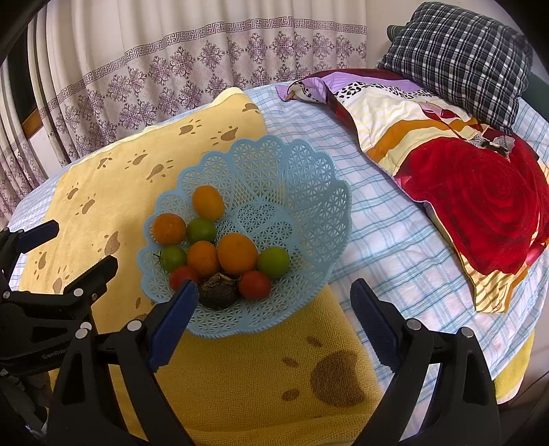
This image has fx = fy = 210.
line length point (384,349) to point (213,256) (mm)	160
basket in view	yes
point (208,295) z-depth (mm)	163
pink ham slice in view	no
